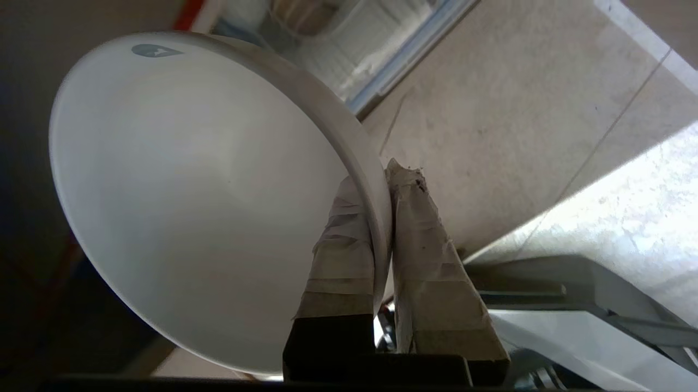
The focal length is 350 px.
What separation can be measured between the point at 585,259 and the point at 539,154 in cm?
21.9

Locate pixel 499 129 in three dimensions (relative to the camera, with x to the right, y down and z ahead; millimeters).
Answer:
(266, -126, 635)

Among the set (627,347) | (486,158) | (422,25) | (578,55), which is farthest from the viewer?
(486,158)

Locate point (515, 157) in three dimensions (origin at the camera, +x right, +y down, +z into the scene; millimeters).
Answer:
(299, -77, 645)

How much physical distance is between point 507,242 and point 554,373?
0.265 m

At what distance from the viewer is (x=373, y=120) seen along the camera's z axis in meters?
0.698

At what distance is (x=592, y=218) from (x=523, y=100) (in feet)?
0.845

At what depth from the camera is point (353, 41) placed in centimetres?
36.4

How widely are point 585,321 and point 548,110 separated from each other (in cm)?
34.1

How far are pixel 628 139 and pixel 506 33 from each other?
0.268 m

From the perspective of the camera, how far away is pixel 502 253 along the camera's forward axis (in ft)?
2.395

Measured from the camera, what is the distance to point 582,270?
0.582 m

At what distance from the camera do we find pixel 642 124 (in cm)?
56.6

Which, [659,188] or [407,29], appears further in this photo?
[659,188]

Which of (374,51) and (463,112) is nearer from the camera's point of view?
(374,51)

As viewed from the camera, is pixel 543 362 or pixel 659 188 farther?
pixel 659 188

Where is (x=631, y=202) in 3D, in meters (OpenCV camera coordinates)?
(0.492, 0.006, 0.616)

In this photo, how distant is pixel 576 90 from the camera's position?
575 mm

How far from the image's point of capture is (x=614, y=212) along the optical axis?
63.1 cm

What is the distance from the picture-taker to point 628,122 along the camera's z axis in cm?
57.1

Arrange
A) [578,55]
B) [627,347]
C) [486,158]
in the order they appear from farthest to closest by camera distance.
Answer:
1. [486,158]
2. [578,55]
3. [627,347]

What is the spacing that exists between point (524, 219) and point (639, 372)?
0.959 feet

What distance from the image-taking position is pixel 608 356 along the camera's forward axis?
18.82 inches
